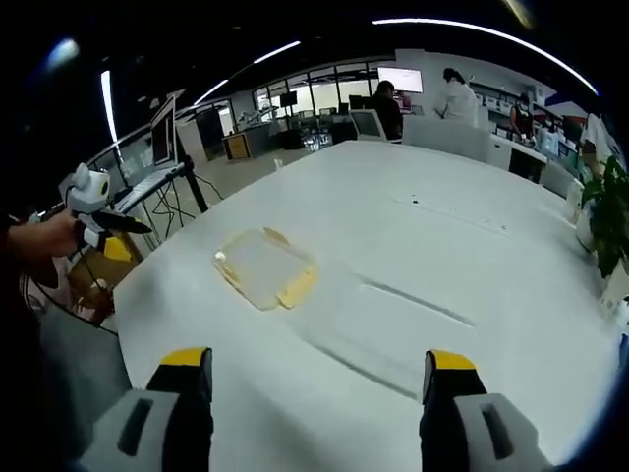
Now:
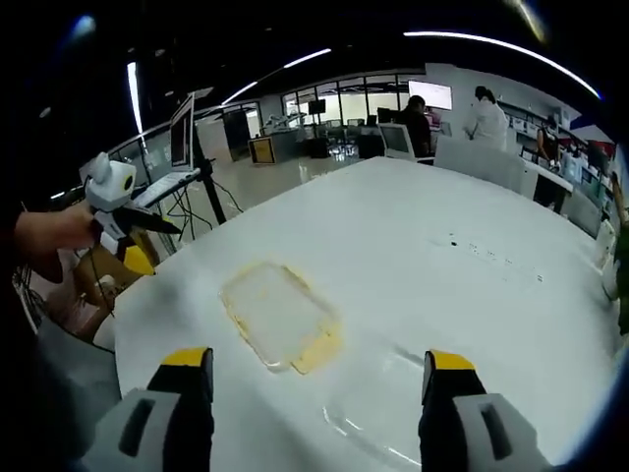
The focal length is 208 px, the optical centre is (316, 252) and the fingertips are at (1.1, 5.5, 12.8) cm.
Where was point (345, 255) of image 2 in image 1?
[320, 216]
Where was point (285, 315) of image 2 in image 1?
[270, 265]
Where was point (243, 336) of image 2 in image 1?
[235, 287]
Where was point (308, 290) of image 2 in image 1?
[288, 246]
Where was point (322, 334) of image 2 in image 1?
[302, 273]
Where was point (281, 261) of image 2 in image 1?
[265, 225]
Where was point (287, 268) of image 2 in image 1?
[271, 230]
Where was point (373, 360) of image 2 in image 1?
[348, 288]
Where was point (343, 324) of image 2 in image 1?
[319, 264]
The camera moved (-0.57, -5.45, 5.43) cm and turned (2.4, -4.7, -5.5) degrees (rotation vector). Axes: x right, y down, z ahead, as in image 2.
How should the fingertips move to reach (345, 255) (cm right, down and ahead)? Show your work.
Match in image 1: (320, 216)
Lens distortion: small
Corrected for the turn = (320, 216) rotated by (-2.4, 4.7, 5.5) degrees = (340, 226)
Disparity in y = 226 − 255 = -29 px
Pixels from centre = 226 − 252 = -26 px
Depth = (focal length × move down − pixels from centre × move ahead) ÷ disparity = (208 × (-5.45) − (-26) × 5.43) ÷ (-29) = (-1133.6 − (-141.18)) ÷ (-29) = -992.42 ÷ (-29) = 34.2 cm
Right of the camera = (x − centre x) × depth ÷ focal length = (345 − 316) × 34.2 ÷ 208 = 4.8 cm
Down from the camera = (y − centre y) × depth ÷ focal length = (255 − 252) × 34.2 ÷ 208 = 0.5 cm
Offset = (right, down, depth) − fingertips = (4.8, 0.5, 34.2) − (1.1, 5.5, 12.8) = (3.7, -5.0, 21.4) cm
If I closed now, would that point be between the fingertips? no
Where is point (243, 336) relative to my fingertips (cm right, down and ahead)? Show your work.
Match in image 1: (235, 287)
Lens distortion: too large to triangulate
Estimated depth ≈ 23.8 cm
Right of the camera ≈ -9.4 cm
Down from the camera ≈ 10.7 cm
Offset = (right, down, depth) − fingertips = (-9.4, 10.7, 23.8) − (1.1, 5.5, 12.8) = (-10.5, 5.2, 11.0) cm
If I closed now, would that point be between the fingertips? no
